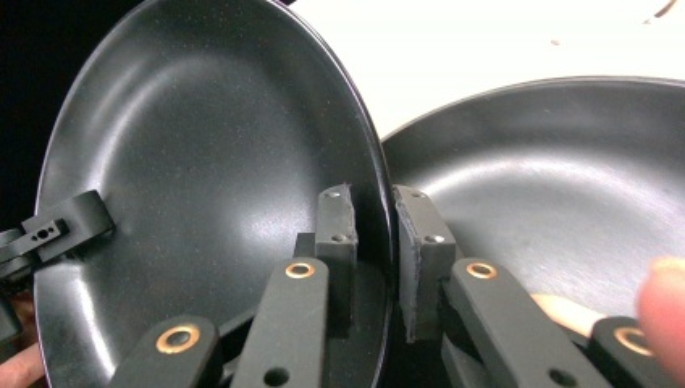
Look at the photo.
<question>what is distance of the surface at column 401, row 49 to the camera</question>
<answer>301 mm</answer>
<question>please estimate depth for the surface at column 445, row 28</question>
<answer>280 mm</answer>
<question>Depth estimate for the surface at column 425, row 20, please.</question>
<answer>303 mm</answer>
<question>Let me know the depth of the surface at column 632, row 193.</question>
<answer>123 mm</answer>
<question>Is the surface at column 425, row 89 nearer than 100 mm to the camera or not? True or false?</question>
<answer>false</answer>
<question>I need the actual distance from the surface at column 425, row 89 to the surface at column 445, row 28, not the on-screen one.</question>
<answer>68 mm</answer>
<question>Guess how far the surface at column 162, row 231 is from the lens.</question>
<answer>177 mm</answer>
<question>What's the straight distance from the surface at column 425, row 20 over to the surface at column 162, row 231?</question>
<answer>268 mm</answer>
